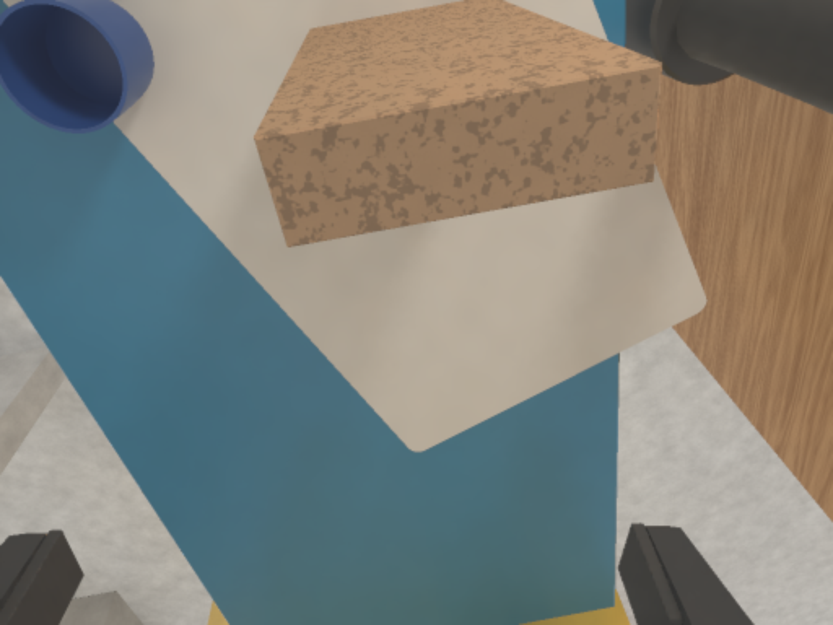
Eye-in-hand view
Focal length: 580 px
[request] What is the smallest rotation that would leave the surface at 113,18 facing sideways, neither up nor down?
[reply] 2°
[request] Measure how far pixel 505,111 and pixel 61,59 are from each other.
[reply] 0.35 m
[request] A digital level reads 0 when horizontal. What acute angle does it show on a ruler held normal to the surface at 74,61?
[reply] 90°
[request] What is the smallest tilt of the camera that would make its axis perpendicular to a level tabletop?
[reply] 33°
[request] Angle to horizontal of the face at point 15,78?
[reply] 89°
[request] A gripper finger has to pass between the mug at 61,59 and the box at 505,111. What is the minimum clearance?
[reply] 0.10 m
